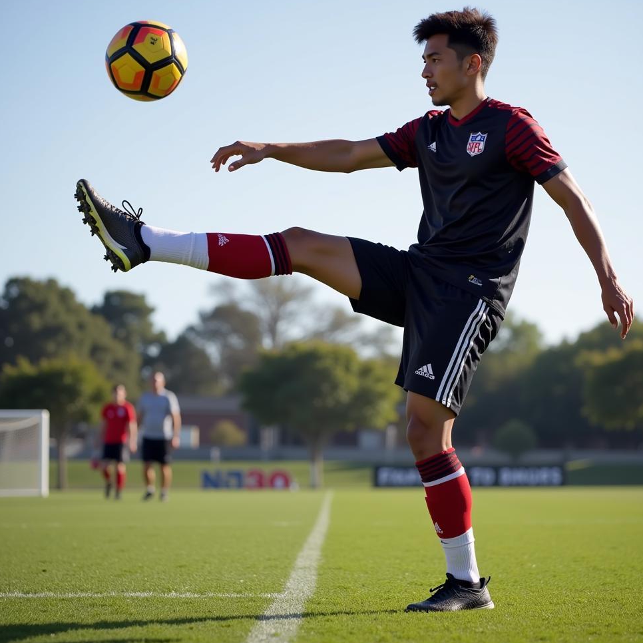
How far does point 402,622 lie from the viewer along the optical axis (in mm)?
3407

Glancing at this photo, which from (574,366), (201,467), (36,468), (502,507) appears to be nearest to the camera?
(502,507)

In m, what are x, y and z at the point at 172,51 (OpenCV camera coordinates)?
(-0.90, -1.63, 5.27)

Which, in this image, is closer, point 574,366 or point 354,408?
point 354,408

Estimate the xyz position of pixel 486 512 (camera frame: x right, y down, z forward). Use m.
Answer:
(2.26, 2.60, 11.95)

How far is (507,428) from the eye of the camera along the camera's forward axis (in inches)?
2454

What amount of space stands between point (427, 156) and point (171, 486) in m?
40.1

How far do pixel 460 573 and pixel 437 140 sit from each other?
2.02 meters

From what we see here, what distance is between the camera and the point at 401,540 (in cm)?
725

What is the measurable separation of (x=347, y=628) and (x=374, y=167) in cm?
233

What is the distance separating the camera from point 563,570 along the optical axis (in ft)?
17.0

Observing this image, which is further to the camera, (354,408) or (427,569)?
(354,408)

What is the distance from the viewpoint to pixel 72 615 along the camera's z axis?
359cm

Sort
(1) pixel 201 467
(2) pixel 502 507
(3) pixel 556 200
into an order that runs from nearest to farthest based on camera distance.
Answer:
(3) pixel 556 200 < (2) pixel 502 507 < (1) pixel 201 467

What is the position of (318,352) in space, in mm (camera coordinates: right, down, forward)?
(-189, 1945, 54967)

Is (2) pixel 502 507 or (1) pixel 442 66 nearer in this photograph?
(1) pixel 442 66

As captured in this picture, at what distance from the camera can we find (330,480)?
2104 inches

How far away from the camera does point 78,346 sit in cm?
7703

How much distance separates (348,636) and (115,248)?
6.16ft

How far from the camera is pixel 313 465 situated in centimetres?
4865

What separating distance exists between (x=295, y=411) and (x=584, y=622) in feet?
165

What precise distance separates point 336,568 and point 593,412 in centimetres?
5238

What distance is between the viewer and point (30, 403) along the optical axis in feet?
134
